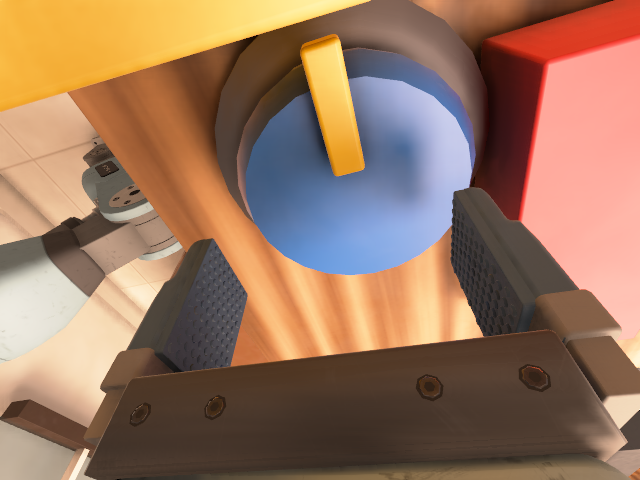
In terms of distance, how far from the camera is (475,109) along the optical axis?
16.1 cm

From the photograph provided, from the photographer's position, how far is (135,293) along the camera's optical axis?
1.45m

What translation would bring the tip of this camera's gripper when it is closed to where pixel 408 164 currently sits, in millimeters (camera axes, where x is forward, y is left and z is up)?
(11, -34, 39)

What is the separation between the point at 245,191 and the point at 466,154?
0.10 m

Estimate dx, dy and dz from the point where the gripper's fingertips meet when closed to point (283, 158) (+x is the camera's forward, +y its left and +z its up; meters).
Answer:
(0.009, 0.023, 0.041)

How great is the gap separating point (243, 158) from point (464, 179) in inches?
4.17

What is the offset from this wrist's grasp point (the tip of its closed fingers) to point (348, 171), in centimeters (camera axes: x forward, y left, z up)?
(0.0, -0.6, 3.4)

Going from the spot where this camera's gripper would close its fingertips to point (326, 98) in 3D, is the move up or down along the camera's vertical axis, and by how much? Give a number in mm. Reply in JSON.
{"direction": "up", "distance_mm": 56}

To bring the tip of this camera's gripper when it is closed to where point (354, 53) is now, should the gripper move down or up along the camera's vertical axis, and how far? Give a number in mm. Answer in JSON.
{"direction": "up", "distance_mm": 80}

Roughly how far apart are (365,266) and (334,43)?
117 mm

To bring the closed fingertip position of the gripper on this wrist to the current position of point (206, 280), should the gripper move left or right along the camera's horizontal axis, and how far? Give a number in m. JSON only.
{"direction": "left", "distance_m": 0.049}

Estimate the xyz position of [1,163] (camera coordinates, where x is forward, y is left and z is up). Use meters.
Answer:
(1.026, 1.065, 0.256)

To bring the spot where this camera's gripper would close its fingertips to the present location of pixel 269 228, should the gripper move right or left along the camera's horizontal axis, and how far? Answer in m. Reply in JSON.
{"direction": "left", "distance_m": 0.034}

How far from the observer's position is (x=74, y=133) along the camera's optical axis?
3.157ft

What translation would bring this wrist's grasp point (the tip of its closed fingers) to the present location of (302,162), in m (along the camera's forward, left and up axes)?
(0.010, 0.015, 0.040)

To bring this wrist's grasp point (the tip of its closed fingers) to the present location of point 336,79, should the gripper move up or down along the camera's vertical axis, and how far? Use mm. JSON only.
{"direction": "up", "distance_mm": 61}

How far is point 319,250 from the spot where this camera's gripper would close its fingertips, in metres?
0.04

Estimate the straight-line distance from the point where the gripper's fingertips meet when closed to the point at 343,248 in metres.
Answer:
0.04

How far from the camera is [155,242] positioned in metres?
0.58

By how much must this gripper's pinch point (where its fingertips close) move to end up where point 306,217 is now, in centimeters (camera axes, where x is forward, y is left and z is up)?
(3.0, 1.4, 1.6)
